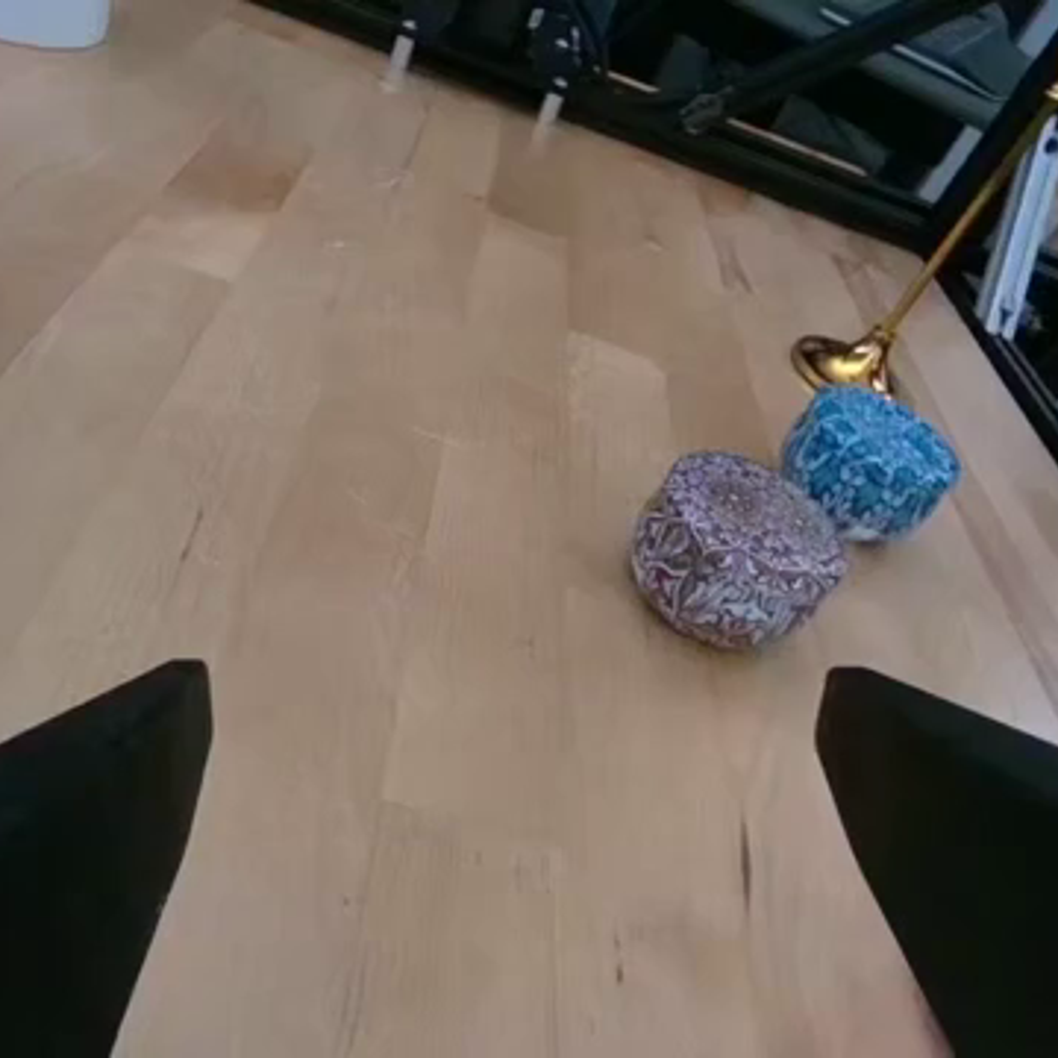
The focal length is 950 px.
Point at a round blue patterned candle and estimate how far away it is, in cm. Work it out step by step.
Pixel: (868, 456)
Edge pixels: (812, 406), (924, 519)
Size in pixels = √((924 - 812)² + (519 - 406)²) = 159 px
Physical size ≈ 6.2 cm
Distance from the camera = focal length · physical size / size in pixels = 950 · 6.2 / 159 = 37.0 cm
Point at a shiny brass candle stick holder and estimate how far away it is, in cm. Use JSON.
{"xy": [836, 362], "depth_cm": 49.1}
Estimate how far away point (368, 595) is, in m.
0.28
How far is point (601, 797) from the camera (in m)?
0.25
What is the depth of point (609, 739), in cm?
26.9
